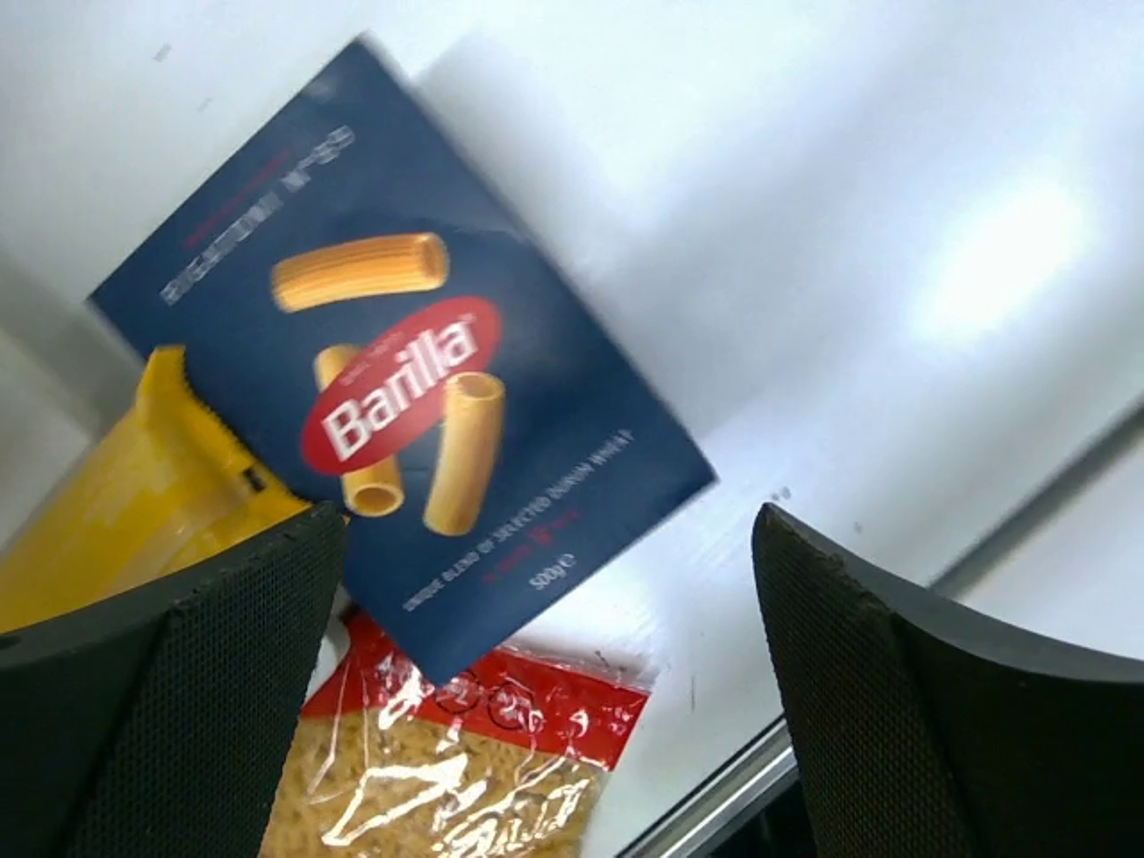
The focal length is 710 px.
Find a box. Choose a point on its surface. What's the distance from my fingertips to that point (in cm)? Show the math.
Where the fingertips would meet: at (543, 514), depth ≈ 14.9 cm
Box: at (379, 329), depth ≈ 24.5 cm
Ahead = object depth − fingertip depth = 24.5 − 14.9 = 9.6 cm
Right of the fingertips ≈ -6.1 cm
Down from the fingertips ≈ -5.4 cm
Distance = √(ahead² + right² + down²) = √(9.6² + (-6.1)² + (-5.4)²) = 12.6 cm
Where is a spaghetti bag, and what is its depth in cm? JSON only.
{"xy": [487, 764], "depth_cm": 32.6}
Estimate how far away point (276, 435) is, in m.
0.253
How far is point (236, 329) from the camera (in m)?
0.247
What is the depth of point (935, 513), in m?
0.325
